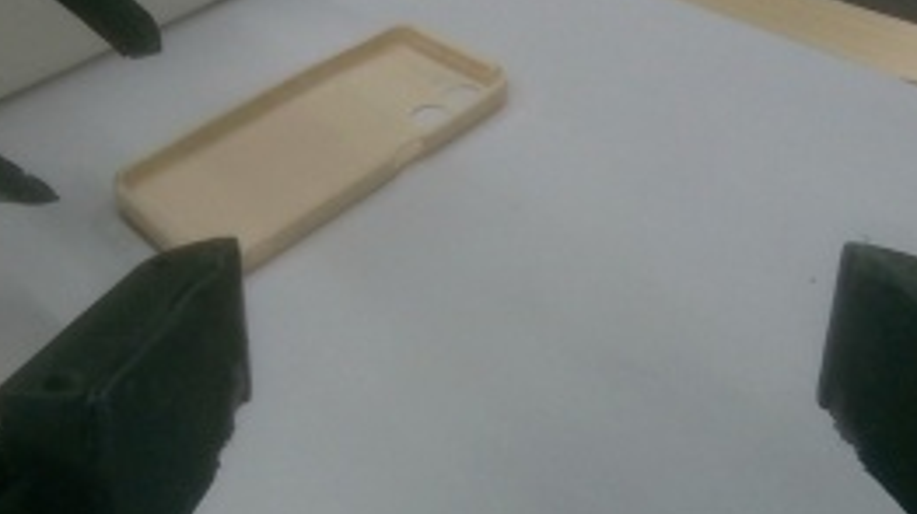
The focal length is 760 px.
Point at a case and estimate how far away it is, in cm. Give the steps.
Position in the image: (309, 138)
Edges: (147, 243), (475, 56)
Apparent size = sqrt((475 - 147)**2 + (243 - 56)**2) = 378 px
Actual size ~ 17.3 cm
Distance = focal length * actual size / apparent size = 760 * 17.3 / 378 = 34.8 cm
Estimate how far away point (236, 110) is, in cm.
34.5
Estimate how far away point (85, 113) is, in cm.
35.9
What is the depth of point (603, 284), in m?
0.276
